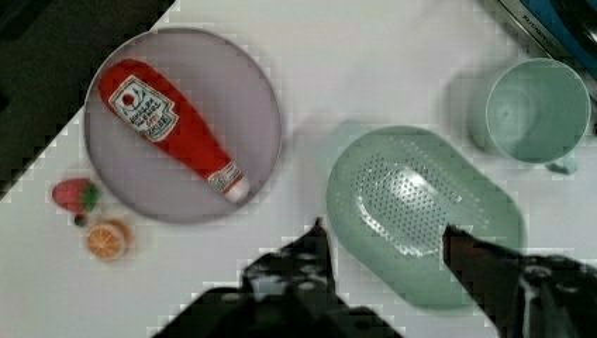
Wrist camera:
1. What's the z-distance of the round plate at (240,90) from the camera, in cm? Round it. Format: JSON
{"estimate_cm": 56}
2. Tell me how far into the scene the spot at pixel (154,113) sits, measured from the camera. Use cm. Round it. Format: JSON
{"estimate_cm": 50}
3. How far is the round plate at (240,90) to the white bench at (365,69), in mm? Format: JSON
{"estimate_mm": 169}
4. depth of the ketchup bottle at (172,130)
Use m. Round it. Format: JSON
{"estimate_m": 0.51}
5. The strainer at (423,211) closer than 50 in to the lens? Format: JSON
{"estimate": true}
